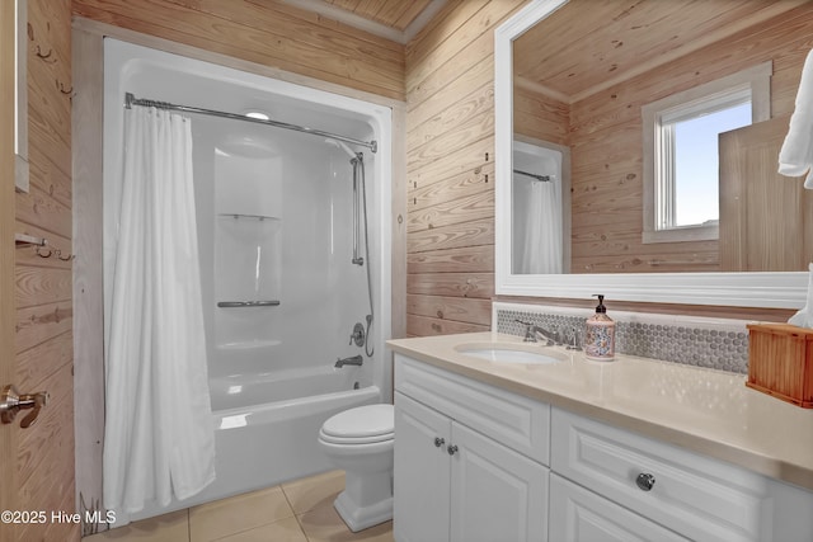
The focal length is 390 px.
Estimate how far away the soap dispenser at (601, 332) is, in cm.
116.7
